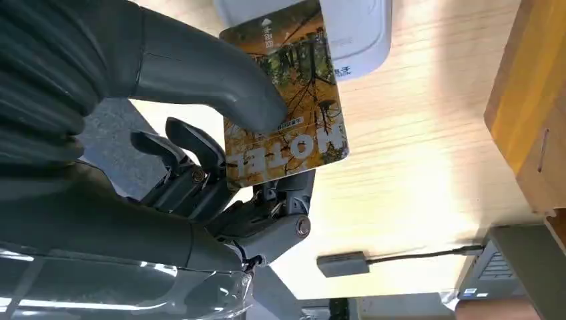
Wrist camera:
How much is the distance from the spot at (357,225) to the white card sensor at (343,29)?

265 millimetres.

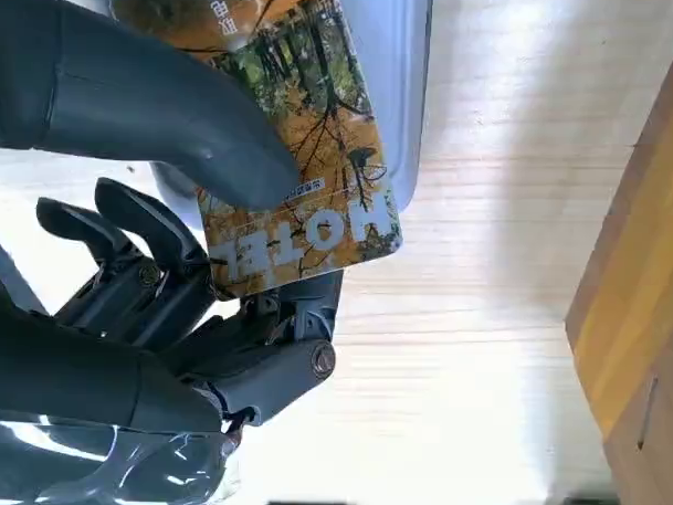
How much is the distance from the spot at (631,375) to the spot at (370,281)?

114 millimetres.

